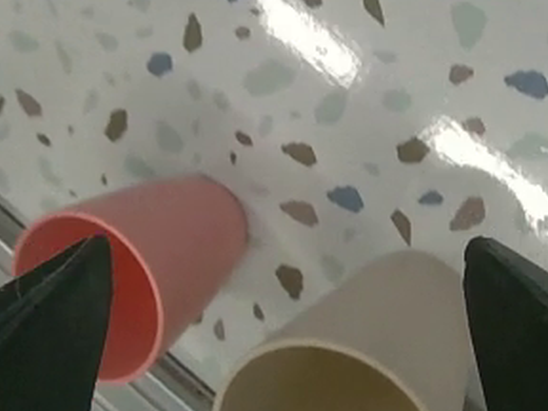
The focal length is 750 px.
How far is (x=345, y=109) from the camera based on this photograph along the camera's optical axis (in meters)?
0.359

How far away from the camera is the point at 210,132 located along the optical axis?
1.288 feet

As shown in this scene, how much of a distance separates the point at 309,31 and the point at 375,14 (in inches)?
1.34

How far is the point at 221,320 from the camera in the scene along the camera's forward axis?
0.422 meters

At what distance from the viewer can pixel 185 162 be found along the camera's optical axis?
0.404m

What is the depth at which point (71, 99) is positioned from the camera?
1.389ft

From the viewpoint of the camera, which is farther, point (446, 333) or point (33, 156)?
point (33, 156)

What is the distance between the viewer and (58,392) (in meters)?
0.119

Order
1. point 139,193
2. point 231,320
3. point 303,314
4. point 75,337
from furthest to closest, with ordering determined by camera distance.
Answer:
point 231,320, point 139,193, point 303,314, point 75,337

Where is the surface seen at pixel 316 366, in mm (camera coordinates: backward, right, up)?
(-319, 18, -68)

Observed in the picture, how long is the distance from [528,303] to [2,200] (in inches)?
16.18

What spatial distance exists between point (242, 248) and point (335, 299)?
0.108 metres

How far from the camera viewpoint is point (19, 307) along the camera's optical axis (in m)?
0.107

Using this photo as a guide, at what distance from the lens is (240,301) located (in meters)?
0.414

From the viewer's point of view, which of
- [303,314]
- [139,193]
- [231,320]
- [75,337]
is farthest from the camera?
[231,320]

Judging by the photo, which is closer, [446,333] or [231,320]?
[446,333]

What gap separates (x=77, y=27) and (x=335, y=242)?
184 millimetres

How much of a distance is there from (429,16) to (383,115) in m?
0.050

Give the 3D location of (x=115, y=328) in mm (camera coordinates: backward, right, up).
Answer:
(-356, -74, -57)

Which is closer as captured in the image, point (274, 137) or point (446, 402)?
point (446, 402)

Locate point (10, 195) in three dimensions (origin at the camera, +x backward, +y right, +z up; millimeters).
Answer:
(-462, -161, 7)

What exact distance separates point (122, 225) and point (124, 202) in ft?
0.072

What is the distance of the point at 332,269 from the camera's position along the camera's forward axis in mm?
385
